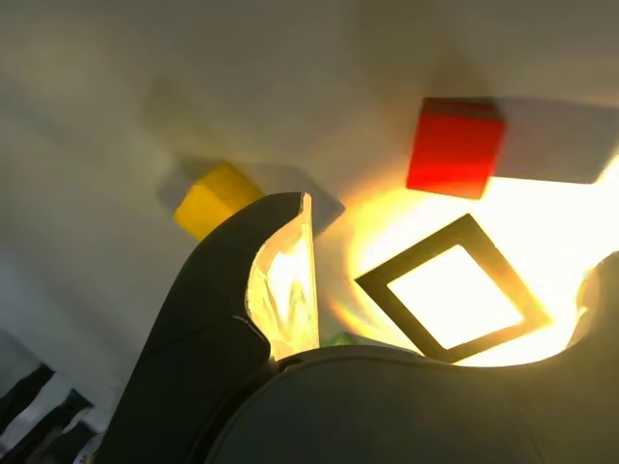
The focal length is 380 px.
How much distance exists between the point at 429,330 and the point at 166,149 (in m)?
0.242

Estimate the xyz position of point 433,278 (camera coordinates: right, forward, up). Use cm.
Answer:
(9.0, 26.6, -3.3)

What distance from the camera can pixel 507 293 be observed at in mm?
254

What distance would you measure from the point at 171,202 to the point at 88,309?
0.687 ft

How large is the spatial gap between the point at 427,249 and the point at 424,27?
5.33 inches

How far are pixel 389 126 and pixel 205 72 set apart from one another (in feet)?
0.405

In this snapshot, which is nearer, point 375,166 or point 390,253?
point 375,166

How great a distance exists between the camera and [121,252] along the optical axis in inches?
14.00

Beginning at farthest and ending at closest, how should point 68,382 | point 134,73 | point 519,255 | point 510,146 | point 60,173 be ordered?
point 68,382 → point 60,173 → point 134,73 → point 519,255 → point 510,146

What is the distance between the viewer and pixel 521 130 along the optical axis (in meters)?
0.205

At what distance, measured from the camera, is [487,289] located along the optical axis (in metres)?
0.257

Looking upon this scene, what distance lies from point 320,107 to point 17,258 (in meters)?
0.392

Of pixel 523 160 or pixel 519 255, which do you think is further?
pixel 519 255

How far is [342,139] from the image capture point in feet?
0.779

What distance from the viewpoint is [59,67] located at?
27.7cm

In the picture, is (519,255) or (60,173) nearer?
(519,255)

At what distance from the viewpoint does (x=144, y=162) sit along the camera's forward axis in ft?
0.967

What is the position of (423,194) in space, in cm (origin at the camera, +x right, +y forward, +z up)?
(7.4, 23.9, 2.4)

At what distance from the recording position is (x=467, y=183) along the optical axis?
0.193 m

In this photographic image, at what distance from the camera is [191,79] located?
0.818ft

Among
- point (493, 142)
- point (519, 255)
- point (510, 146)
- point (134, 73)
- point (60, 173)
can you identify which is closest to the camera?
point (493, 142)

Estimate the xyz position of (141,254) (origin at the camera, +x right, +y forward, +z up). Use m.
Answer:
(-0.152, 0.347, -0.020)

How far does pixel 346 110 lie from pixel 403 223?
0.083m
